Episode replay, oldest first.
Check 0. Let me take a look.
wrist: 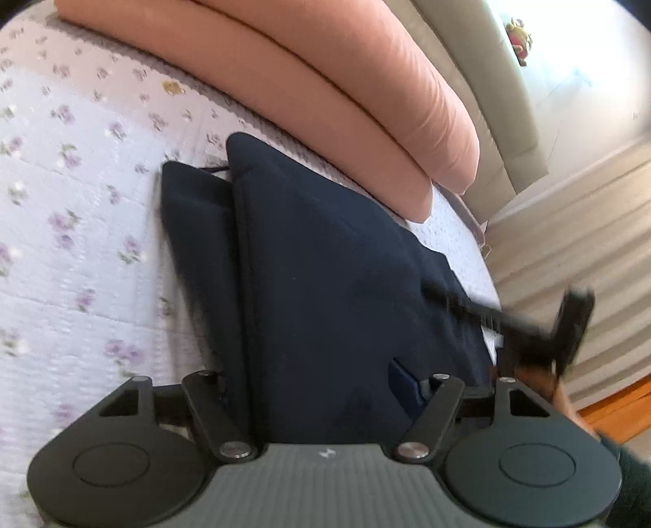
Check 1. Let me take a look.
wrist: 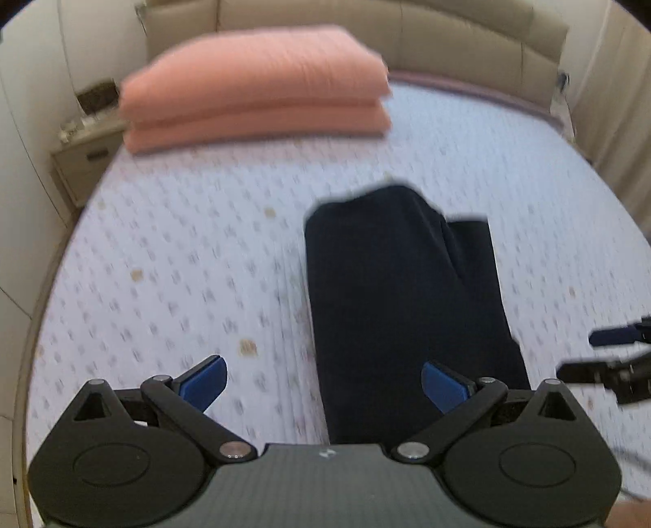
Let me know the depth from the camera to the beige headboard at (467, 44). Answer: 33.3 in, roughly.
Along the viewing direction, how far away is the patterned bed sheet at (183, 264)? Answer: It's 15.0 in away.
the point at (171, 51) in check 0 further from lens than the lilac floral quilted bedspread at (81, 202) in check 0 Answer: yep
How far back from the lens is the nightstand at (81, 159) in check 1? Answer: Close to 33.5 in.
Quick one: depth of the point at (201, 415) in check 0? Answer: 2.7 in.
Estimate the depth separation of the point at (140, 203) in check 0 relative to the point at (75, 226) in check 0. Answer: I'd say 1.3 in.
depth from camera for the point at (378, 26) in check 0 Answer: I'd say 8.4 in.
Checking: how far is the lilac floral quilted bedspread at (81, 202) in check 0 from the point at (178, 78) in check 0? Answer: That's roughly 6.5 in.
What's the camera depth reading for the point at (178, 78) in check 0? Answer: About 7.7 in from the camera.
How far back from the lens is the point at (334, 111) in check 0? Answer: Roughly 11.4 in.
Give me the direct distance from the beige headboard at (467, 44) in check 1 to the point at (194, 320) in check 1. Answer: I'd say 53.3 in.
